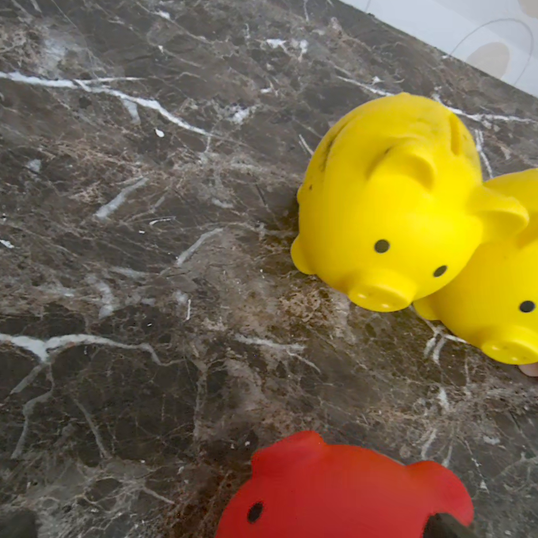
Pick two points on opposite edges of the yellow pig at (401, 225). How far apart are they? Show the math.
Physical size ≈ 10.5 cm
Endpoints: (330, 129), (445, 284)
Apparent size = √((445 − 330)² + (284 − 129)²) = 193 px
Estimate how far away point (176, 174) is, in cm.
25.9
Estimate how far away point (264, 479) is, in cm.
15.3
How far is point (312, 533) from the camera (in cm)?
12.9
